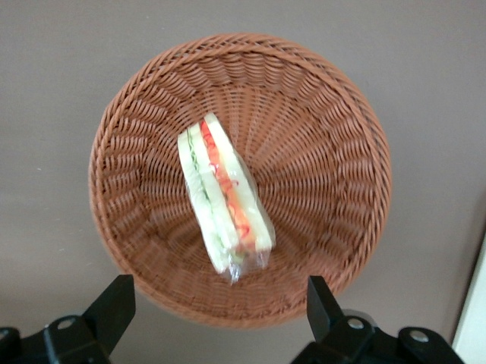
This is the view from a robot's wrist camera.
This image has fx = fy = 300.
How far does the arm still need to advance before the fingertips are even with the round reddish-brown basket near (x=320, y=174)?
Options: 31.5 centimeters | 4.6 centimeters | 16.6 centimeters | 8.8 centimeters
16.6 centimeters
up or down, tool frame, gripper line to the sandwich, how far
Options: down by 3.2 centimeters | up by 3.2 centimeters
up by 3.2 centimeters
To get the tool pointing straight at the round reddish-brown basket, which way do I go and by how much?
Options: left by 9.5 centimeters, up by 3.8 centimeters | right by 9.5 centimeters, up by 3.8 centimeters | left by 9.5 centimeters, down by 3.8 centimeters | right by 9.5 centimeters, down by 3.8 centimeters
right by 9.5 centimeters, up by 3.8 centimeters
